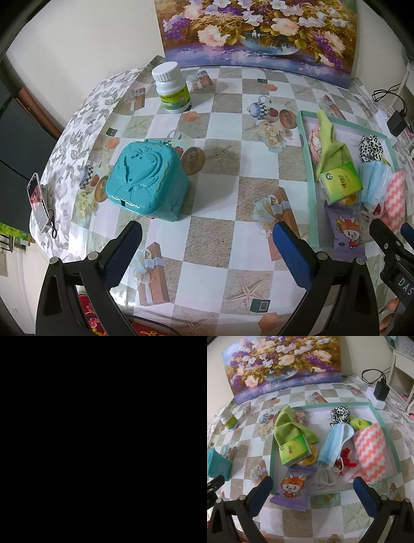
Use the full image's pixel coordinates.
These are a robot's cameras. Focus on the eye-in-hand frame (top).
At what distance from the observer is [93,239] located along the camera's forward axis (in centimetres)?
21.6

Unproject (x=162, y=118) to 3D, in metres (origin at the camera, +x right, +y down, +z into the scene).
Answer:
(-0.091, -0.125, 0.309)

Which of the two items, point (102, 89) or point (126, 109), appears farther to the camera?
point (102, 89)

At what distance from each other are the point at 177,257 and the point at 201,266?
0.113 feet

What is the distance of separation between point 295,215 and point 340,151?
12.5cm

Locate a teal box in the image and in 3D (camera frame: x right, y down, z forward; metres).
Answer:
(147,179), at (-0.058, 0.002, 0.152)

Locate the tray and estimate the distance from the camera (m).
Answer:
(312, 196), 0.187 m

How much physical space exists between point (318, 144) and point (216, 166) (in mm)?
173

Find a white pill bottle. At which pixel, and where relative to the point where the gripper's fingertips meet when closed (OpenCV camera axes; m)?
(172, 87), offset (-0.061, -0.196, 0.118)

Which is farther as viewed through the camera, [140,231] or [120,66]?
[120,66]

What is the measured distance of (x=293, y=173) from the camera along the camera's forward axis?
0.730 feet

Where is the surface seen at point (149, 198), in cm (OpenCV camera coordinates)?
(-5.3, 2.0, 14.4)

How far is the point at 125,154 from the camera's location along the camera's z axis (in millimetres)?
169

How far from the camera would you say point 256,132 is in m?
0.263

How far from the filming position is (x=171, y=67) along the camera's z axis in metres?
0.223

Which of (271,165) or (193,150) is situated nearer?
(271,165)

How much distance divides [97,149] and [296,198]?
384mm

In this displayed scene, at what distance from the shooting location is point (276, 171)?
0.228m

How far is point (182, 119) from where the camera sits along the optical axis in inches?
11.77

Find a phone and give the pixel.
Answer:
(38,201)

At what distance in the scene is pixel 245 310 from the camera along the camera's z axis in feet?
0.487
